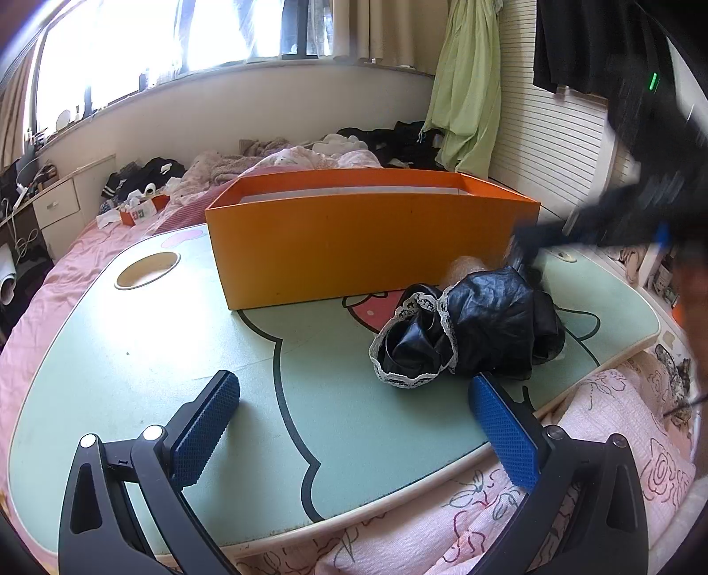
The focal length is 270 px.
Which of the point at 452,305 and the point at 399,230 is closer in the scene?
the point at 452,305

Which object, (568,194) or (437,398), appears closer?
(437,398)

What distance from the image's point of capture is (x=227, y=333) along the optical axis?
0.156m

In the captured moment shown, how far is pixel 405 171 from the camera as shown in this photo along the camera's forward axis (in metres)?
0.269

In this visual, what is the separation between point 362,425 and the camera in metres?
0.107

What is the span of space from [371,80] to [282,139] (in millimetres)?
591

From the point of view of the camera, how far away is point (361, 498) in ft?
0.258

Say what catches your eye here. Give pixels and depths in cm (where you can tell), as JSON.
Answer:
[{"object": "bright window", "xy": [155, 40]}, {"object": "pale green table", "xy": [155, 345], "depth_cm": 14.1}, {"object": "green cloth", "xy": [468, 89], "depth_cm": 80.0}, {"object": "pink bed", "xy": [66, 274]}, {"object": "orange box", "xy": [371, 247], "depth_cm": 16.6}]

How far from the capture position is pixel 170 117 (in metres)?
0.962

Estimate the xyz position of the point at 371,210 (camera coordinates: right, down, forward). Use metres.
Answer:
(0.010, -0.050, 0.151)

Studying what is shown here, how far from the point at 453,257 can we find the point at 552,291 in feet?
0.371

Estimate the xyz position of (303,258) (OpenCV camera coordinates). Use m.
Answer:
(-0.029, -0.024, 0.161)

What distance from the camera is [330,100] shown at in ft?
3.792

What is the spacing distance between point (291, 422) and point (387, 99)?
1.601m

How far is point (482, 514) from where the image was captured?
0.068 m

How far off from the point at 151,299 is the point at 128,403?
11.2 centimetres

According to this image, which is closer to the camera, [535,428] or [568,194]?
[535,428]

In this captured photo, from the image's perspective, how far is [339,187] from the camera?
26.4 centimetres
